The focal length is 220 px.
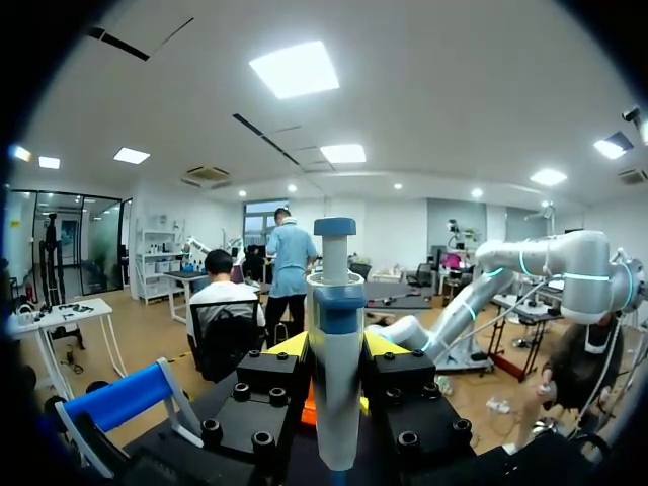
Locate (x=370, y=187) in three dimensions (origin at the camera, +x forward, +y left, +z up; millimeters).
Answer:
(4550, -777, 1450)

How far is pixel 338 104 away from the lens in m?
1.797

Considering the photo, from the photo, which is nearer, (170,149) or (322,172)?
(170,149)

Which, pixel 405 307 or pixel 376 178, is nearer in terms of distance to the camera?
pixel 405 307

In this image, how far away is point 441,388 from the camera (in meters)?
1.456

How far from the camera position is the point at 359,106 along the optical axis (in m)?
1.820

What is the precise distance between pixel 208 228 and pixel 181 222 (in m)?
0.900

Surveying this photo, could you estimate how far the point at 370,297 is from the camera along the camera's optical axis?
6.720 feet

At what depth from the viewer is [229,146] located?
2532mm

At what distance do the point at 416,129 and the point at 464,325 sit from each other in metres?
2.393

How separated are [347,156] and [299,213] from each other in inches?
113.61

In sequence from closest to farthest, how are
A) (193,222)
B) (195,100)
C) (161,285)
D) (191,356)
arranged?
(195,100) < (191,356) < (161,285) < (193,222)

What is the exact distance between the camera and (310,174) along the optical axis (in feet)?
12.725

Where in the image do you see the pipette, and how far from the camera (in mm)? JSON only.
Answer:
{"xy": [335, 375], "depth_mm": 85}

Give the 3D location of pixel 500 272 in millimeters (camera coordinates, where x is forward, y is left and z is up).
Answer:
(541, -533, -62)

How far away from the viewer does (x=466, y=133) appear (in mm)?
1940

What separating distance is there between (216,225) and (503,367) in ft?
21.672

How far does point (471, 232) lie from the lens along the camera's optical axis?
79.43 inches
